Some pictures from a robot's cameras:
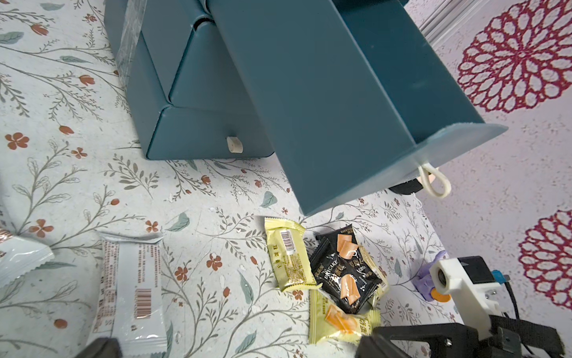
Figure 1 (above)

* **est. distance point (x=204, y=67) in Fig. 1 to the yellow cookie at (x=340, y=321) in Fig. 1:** 26.4 cm.
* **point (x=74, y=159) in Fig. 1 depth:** 21.2 cm.
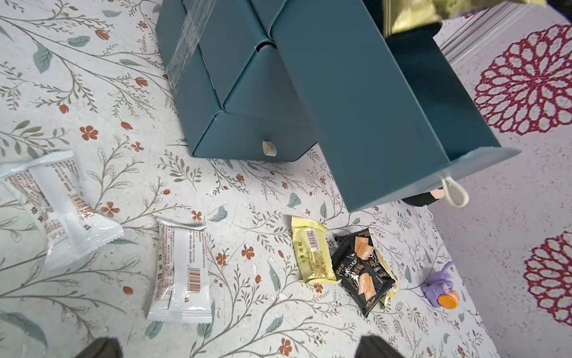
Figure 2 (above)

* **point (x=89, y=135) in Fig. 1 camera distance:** 23.4 cm.
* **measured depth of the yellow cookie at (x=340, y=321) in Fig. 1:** 28.3 cm.
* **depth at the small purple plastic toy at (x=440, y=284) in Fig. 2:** 47.6 cm.
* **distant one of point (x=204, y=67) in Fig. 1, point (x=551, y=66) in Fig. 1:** Point (x=551, y=66) in Fig. 1.
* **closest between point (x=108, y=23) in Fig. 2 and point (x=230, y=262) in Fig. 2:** Point (x=230, y=262) in Fig. 2.
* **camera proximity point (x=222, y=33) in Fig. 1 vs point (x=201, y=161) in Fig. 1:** Point (x=222, y=33) in Fig. 1.
